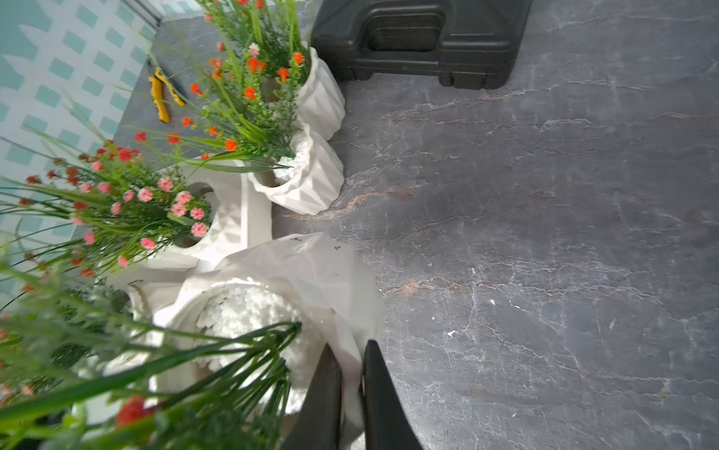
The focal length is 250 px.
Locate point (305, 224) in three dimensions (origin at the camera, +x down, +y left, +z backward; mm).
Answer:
(7, 63, -327)

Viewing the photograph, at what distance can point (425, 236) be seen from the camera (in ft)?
0.89

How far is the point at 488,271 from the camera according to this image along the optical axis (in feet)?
0.80

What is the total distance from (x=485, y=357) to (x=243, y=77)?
0.31 meters

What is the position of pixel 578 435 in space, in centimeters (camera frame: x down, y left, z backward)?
(15.8, -17.6, -19.7)

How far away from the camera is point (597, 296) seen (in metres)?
0.21

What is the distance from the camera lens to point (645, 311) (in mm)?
200

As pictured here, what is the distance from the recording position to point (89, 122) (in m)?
0.58

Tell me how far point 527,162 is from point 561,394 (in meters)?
0.19

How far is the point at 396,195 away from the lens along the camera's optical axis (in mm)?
293

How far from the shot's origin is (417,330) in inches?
9.97

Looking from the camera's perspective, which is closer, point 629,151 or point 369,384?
point 369,384

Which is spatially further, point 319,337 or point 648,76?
point 648,76

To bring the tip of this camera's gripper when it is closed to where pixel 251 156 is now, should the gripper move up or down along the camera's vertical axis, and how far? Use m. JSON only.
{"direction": "up", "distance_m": 0.102}

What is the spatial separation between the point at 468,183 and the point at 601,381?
18.6cm

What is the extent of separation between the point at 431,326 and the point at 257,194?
9.49 inches

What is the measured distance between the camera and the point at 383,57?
287 mm

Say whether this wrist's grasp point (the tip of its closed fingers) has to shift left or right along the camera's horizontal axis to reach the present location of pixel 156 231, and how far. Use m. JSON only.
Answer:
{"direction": "left", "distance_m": 0.175}

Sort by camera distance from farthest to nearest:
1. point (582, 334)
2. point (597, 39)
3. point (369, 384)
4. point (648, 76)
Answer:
point (597, 39) > point (648, 76) > point (582, 334) > point (369, 384)

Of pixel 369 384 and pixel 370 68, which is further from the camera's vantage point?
pixel 370 68

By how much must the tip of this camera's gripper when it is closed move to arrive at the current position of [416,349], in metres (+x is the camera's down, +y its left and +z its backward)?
(0.070, -0.061, -0.155)

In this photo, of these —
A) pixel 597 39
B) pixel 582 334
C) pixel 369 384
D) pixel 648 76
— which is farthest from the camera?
pixel 597 39

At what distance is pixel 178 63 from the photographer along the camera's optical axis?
52.7 centimetres

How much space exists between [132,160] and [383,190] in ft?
0.78

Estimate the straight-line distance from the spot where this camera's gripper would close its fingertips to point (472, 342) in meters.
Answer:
0.19

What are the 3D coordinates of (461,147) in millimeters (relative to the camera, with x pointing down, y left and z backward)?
(-74, -120, -280)

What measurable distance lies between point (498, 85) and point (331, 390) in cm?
31.4
